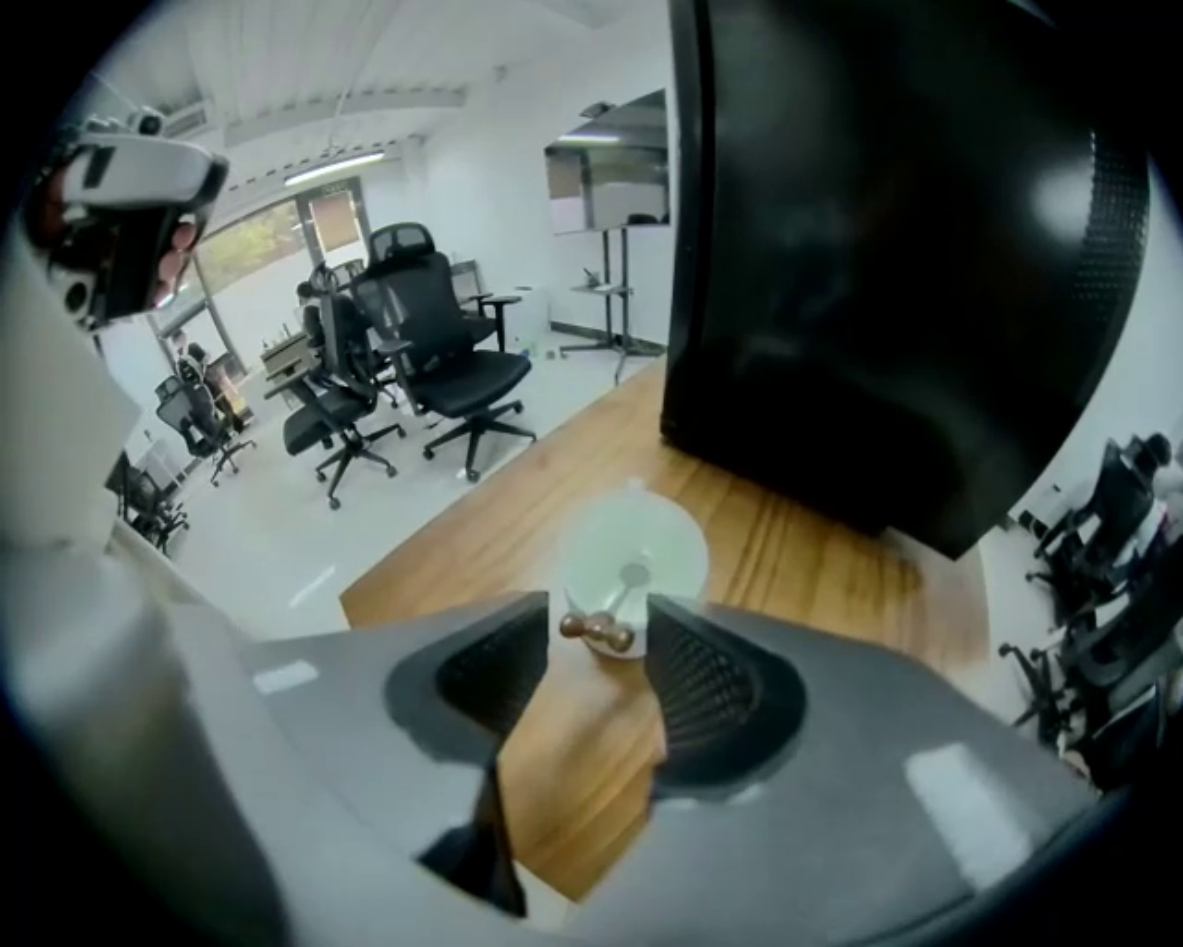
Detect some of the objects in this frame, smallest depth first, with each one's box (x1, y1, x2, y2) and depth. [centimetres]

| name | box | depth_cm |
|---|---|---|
| black office chair | [366, 224, 497, 344] | 83.4 |
| black office chair | [366, 224, 536, 483] | 128.7 |

